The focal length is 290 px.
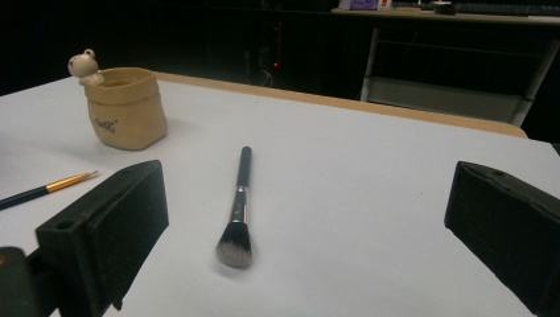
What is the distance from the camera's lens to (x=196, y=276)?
18.9cm

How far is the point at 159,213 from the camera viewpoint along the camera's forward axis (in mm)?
82

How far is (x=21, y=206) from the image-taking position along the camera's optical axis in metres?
0.249

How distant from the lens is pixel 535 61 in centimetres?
128.2

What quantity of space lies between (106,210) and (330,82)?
1.829m

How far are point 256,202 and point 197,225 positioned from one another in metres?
0.053

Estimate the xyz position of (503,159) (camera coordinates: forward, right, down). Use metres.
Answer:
(0.313, 0.247, 0.001)

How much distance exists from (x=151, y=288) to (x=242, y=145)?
0.618 feet

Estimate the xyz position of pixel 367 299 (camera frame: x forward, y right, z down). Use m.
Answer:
(0.176, 0.054, 0.087)

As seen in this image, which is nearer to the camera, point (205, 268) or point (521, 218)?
point (521, 218)

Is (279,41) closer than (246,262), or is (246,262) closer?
(246,262)

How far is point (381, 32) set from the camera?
1.503 metres

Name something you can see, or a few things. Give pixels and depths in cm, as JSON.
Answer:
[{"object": "black makeup brush", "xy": [239, 205], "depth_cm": 23.4}]

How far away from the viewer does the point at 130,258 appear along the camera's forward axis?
2.68 inches

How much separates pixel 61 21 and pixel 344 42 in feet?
4.486

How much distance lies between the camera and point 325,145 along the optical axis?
33.7 centimetres

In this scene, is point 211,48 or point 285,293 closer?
point 285,293

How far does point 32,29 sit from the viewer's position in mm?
1075
